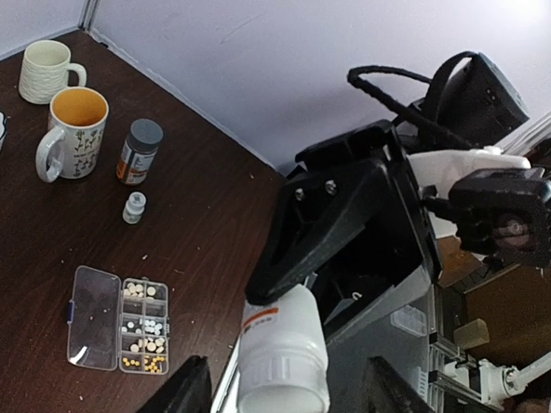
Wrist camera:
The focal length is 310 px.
the surface at (117,404) distance from the small vial at (134,206) ... 0.271 metres
the surface at (83,408) or the grey-capped amber bottle at (141,151) in front ... the surface at (83,408)
camera range to the small vial at (134,206) ... 0.422 metres
estimated 3D distance, the surface at (83,408) to the grey-capped amber bottle at (141,151) ... 0.356 metres
